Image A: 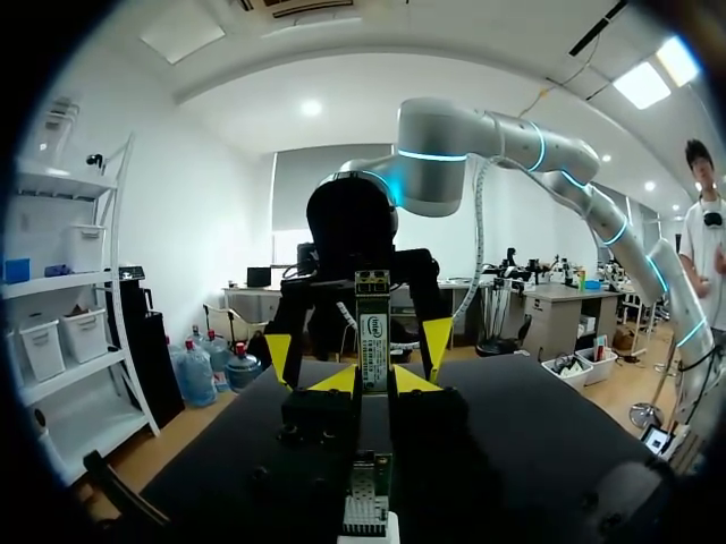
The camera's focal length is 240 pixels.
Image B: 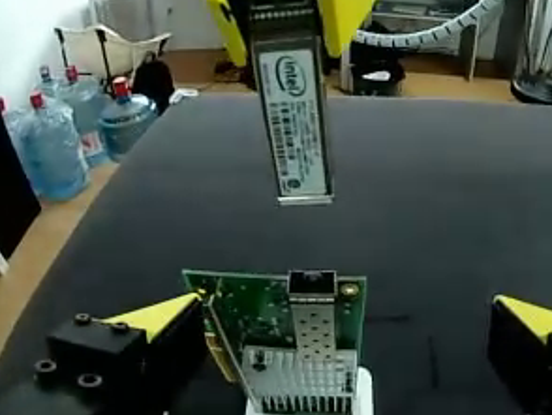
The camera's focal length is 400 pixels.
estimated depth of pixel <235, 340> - 16 cm
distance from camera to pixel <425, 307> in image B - 28 cm
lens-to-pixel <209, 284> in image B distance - 14 cm
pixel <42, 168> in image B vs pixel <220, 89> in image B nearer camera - pixel <42, 168> in image B
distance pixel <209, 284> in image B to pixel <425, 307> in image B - 20 cm
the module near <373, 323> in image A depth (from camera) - 11 cm
